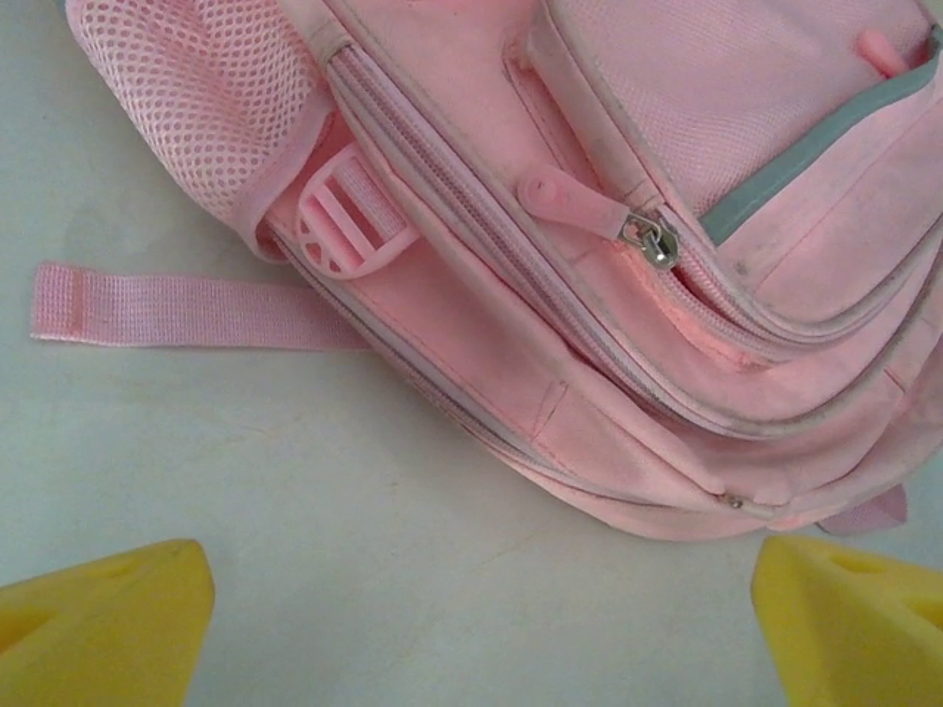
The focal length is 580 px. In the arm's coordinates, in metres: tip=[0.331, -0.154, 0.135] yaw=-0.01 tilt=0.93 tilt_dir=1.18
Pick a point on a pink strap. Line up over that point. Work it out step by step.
Pink strap: pixel (83, 305)
Where the gripper would land: (324, 581)
Error right in the image ≈ -0.086 m
Error up in the image ≈ 0.083 m
Image right, in the arm's axes = (cos(yaw), sin(yaw)) = (cos(-0.01), sin(-0.01)) = (1.000, -0.010)
Image up, in the arm's axes = (-sin(yaw), cos(yaw)) = (0.010, 1.000)
Move = error right · image right + error up · image up = -0.086 · (1.000, -0.010) + 0.083 · (0.010, 1.000) = (-0.085, 0.084) m
Target = tip + move = (0.331, -0.154) + (-0.085, 0.084) = (0.246, -0.070) m
Distance to move = √((-0.085)² + 0.084²) = 0.120 m
Lined up already (within 0.02 m)? 0.120 ≥ 0.02, so no
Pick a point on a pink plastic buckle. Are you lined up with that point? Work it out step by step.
Pink plastic buckle: pixel (351, 229)
Where the gripper would land: (324, 581)
Error right in the image ≈ -0.014 m (as if seen from straight overhead; perspective puts the point's pixel right of the landing spot)
Error up in the image ≈ 0.096 m
Image right, in the arm's axes = (cos(yaw), sin(yaw)) = (cos(-0.01), sin(-0.01)) = (1.000, -0.010)
Image up, in the arm's axes = (-sin(yaw), cos(yaw)) = (0.010, 1.000)
Move = error right · image right + error up · image up = -0.014 · (1.000, -0.010) + 0.096 · (0.010, 1.000) = (-0.013, 0.096) m
Target = tip + move = (0.331, -0.154) + (-0.013, 0.096) = (0.318, -0.058) m
Distance to move = √((-0.013)² + 0.096²) = 0.097 m
Lined up (within 0.02 m)? 0.097 ≥ 0.02, so no
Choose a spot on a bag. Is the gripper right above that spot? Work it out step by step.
Bag: pixel (637, 231)
Where the gripper would land: (324, 581)
Error right in the image ≈ 0.054 m
Error up in the image ≈ 0.088 m
Image right, in the arm's axes = (cos(yaw), sin(yaw)) = (cos(-0.01), sin(-0.01)) = (1.000, -0.010)
Image up, in the arm's axes = (-sin(yaw), cos(yaw)) = (0.010, 1.000)
Move = error right · image right + error up · image up = 0.054 · (1.000, -0.010) + 0.088 · (0.010, 1.000) = (0.055, 0.087) m
Target = tip + move = (0.331, -0.154) + (0.055, 0.087) = (0.386, -0.067) m
Distance to move = √(0.055² + 0.087²) = 0.103 m
Lined up (within 0.02 m)? 0.103 ≥ 0.02, so no
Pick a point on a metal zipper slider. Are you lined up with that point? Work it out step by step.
Metal zipper slider: pixel (551, 195)
Where the gripper would land: (324, 581)
Error right in the image ≈ 0.031 m
Error up in the image ≈ 0.095 m
Image right, in the arm's axes = (cos(yaw), sin(yaw)) = (cos(-0.01), sin(-0.01)) = (1.000, -0.010)
Image up, in the arm's axes = (-sin(yaw), cos(yaw)) = (0.010, 1.000)
Move = error right · image right + error up · image up = 0.031 · (1.000, -0.010) + 0.095 · (0.010, 1.000) = (0.032, 0.095) m
Target = tip + move = (0.331, -0.154) + (0.032, 0.095) = (0.363, -0.059) m
Distance to move = √(0.032² + 0.095²) = 0.100 m
Lined up (within 0.02 m)? 0.100 ≥ 0.02, so no
